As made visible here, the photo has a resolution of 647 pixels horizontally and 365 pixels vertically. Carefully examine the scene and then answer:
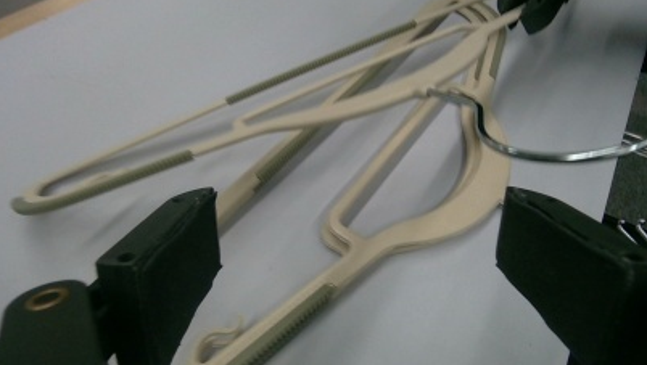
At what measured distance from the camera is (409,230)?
190mm

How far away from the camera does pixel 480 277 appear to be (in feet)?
0.58

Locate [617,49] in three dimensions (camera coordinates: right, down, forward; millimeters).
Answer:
(242, -110, 287)

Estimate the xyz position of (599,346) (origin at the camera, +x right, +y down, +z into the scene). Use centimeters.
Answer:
(5.3, 3.2, 6.7)

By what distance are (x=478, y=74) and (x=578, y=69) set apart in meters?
0.08

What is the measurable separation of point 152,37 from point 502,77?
1.003 ft

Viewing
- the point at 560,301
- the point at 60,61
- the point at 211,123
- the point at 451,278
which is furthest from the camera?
the point at 60,61

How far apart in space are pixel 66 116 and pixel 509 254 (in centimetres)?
30.1

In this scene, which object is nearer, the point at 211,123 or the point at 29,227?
the point at 29,227

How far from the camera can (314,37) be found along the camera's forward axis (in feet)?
1.02

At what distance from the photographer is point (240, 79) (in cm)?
27.9

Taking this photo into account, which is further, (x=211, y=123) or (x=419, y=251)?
(x=211, y=123)

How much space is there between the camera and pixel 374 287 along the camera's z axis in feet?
0.57

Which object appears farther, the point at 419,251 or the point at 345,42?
the point at 345,42

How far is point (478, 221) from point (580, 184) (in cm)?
7.2

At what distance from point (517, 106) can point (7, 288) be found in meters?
0.33

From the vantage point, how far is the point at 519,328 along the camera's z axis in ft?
0.53

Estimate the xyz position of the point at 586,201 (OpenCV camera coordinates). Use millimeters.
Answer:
(152, 11, 201)

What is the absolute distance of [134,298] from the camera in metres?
0.06

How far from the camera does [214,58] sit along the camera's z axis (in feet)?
0.97

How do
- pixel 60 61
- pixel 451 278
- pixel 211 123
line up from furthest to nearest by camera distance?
pixel 60 61 → pixel 211 123 → pixel 451 278

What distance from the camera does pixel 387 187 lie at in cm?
21.2

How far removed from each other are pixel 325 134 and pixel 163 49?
18.1 cm
